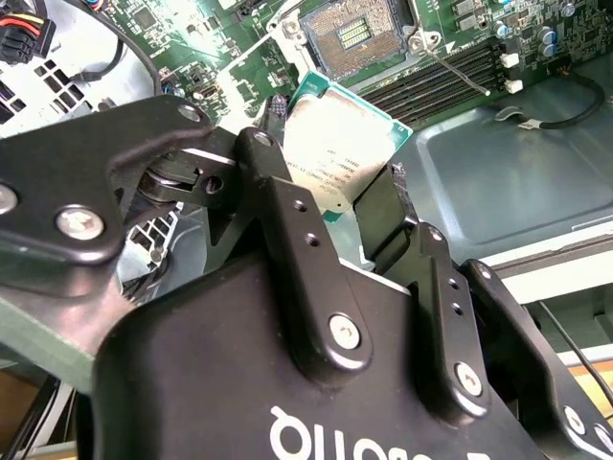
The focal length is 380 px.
Report the depth value at the cpu @ 334,152. (Unit: mm)
148
How far is point 511,380 from where the picture was taken (mm)?
102
Which is at less depth: point 567,98 or point 332,218?
point 332,218
Say the depth of point 333,390. (Unit: mm)
65
